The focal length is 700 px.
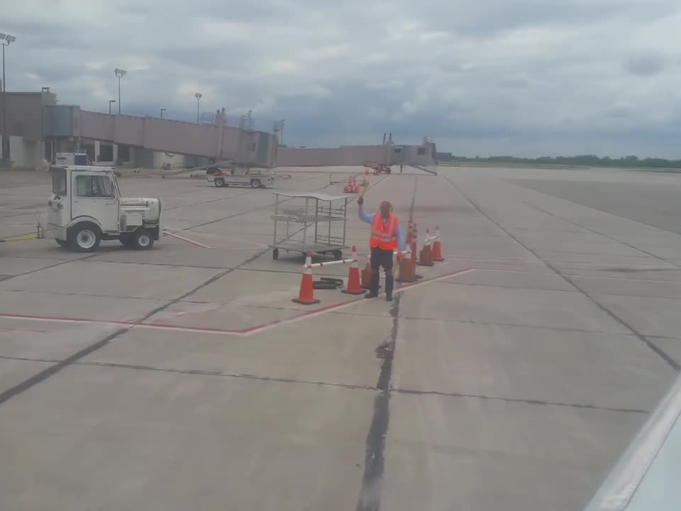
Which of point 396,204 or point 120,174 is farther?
point 120,174

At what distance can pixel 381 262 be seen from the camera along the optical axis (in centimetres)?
1268

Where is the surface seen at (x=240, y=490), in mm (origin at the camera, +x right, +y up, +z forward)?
(-763, -1798, 5323)

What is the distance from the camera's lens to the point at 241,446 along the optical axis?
20.0ft

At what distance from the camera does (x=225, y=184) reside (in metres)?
53.7

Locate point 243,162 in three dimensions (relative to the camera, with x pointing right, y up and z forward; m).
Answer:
(-7.80, 7.44, 55.98)

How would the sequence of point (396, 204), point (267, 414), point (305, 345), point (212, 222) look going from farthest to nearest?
1. point (396, 204)
2. point (212, 222)
3. point (305, 345)
4. point (267, 414)

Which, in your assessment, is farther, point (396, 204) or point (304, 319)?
point (396, 204)

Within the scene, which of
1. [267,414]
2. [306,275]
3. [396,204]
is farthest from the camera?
[396,204]

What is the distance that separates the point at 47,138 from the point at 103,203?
24349mm

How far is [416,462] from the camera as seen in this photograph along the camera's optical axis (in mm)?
5951

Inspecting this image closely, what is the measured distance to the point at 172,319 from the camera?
10806mm

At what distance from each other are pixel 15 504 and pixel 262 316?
6.50 meters

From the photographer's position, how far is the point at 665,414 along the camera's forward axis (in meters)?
3.06

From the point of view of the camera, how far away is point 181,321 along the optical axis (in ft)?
35.1

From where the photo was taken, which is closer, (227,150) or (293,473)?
(293,473)

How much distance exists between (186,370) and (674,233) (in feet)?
82.3

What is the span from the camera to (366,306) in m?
12.4

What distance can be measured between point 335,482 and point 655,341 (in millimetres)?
7062

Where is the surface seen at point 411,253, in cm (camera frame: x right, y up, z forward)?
(157, 4, 1547)

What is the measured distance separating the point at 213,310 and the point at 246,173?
148ft

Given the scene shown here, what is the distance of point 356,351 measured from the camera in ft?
30.7

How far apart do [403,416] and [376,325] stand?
13.0ft
